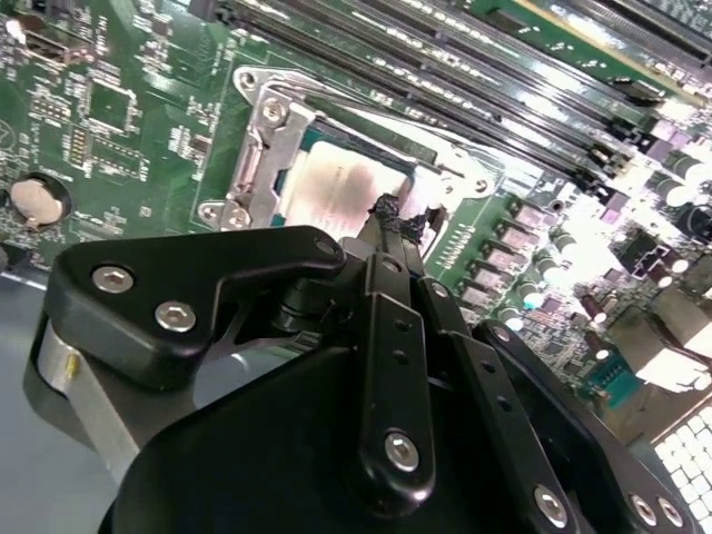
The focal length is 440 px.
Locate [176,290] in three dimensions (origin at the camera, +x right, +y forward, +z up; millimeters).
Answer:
(-31, 76, -5)

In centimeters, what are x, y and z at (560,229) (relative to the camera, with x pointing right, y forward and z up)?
(8.3, 17.8, 1.4)

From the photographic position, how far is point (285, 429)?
0.066 m

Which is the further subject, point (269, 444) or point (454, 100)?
point (454, 100)

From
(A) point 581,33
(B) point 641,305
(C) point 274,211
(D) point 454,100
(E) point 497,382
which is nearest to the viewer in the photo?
(E) point 497,382

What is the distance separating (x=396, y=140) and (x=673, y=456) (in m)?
0.170

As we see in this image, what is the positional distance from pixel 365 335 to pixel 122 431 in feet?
0.144

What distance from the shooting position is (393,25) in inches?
5.54

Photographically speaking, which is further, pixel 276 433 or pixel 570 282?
pixel 570 282

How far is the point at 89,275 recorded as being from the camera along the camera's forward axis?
2.75 inches

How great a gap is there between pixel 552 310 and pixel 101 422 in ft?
0.600

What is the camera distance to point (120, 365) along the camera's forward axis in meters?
0.068

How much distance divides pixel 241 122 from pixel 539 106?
0.106 meters

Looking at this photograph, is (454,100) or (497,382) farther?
(454,100)

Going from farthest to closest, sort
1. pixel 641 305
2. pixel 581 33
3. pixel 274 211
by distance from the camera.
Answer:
1. pixel 641 305
2. pixel 274 211
3. pixel 581 33

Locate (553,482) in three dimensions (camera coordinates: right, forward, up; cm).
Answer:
(3.1, 6.9, -3.4)

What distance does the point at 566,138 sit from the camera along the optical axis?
0.157m

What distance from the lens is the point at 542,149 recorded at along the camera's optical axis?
0.522 ft

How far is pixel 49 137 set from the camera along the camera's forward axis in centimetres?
16.9

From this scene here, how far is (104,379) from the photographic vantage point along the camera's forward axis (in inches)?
2.66

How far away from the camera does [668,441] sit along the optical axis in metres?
0.184

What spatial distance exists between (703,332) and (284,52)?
18.6 cm
